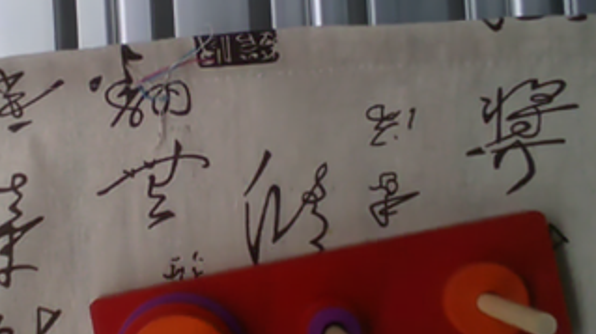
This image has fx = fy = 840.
**how far away is the spot at <223, 116> from the camera in this shot**
0.339 metres.

**Looking at this photo, what's the depth of the spot at <393, 288>?**
0.335 metres.

**Tell me the distance from the viewpoint to the spot at <90, 292>.**
0.333 metres.

**What's the range from the camera to the spot at <428, 299>?**
0.335 metres.

**What is the depth value of the spot at <273, 269>?**
0.331 metres.

**How far from the camera would you say the spot at <137, 58> is?**
0.321 metres.

**what is distance of the spot at <570, 116> to the camera**
0.353 metres.

